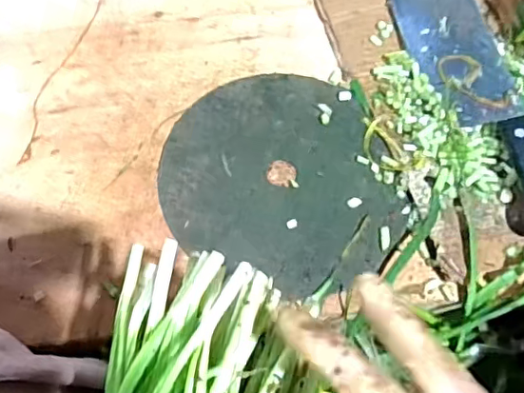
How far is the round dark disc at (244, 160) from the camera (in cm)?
47.8
